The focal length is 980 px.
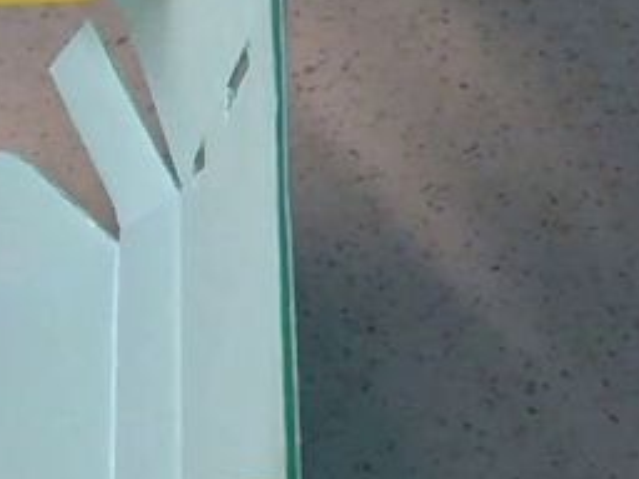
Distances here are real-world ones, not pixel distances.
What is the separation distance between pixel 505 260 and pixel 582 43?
0.10 m

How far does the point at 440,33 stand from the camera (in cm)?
39.8

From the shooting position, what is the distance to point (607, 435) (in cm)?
33.3

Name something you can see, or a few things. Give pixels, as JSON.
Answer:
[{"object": "upright panel", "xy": [233, 320]}]

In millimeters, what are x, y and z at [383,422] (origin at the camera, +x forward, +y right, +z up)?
(344, 22, -63)

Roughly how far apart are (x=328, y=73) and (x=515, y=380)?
0.14 m

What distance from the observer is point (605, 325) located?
0.35 m

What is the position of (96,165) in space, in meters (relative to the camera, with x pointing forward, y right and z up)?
(0.390, -0.090, 0.030)

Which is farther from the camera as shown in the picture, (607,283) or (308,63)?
(308,63)

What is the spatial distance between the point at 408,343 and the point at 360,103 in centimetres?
10.0

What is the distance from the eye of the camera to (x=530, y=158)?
0.37m

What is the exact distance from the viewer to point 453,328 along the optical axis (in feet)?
1.16

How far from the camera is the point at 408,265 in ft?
1.19

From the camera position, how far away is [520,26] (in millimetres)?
395

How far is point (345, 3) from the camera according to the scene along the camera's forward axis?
41.0 cm

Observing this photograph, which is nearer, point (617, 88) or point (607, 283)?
point (607, 283)
